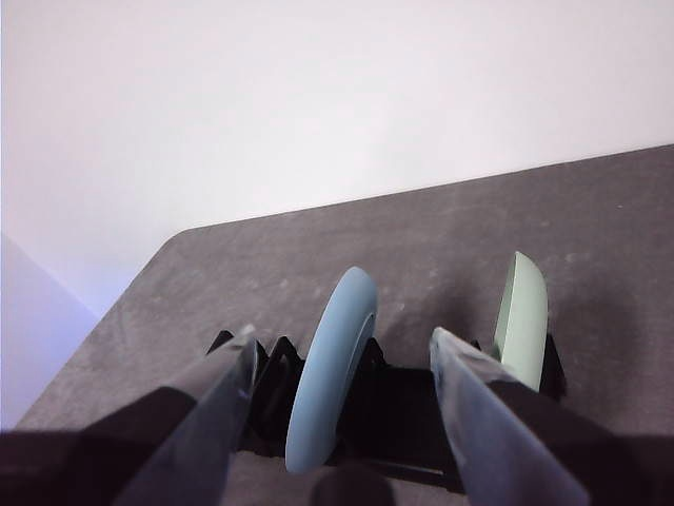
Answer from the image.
camera depth of the rack at <395, 405>: 50 cm
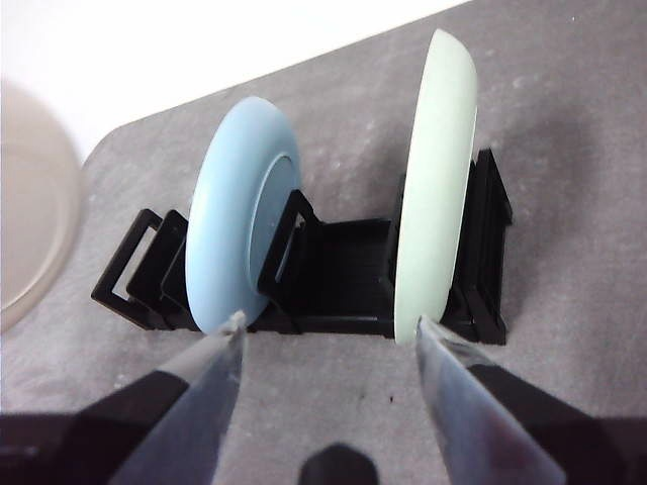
camera depth of the point at <618, 107>: 39 cm
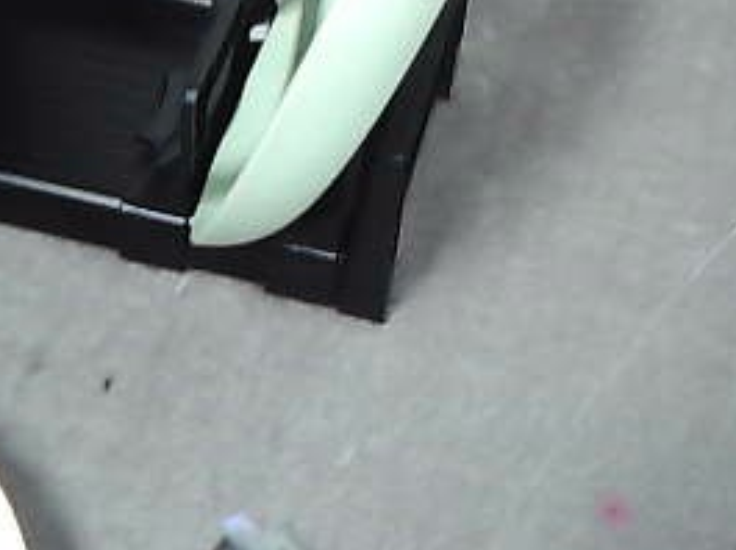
camera depth of the point at <256, 170>: 30 cm
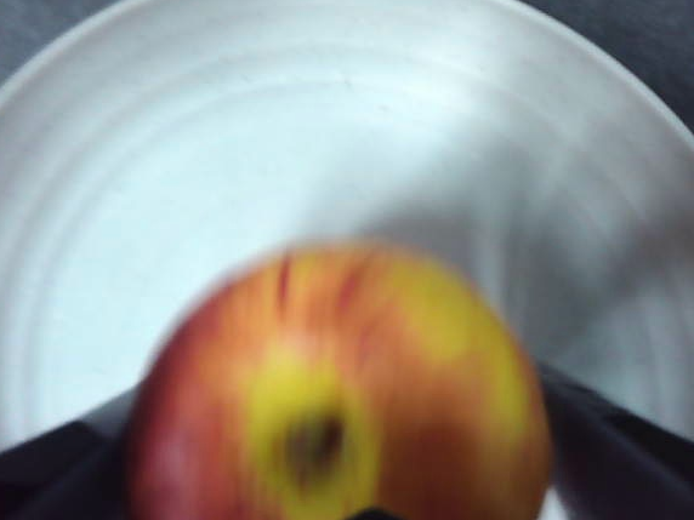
camera depth of the point at <432, 416>: 8 cm
